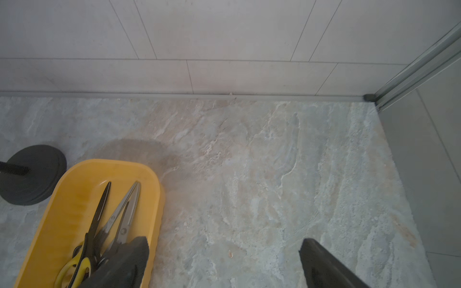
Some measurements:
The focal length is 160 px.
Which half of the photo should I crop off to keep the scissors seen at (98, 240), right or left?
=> right
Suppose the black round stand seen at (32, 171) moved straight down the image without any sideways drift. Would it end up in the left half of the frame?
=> yes
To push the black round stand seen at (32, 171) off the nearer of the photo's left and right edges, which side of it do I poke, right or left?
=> right
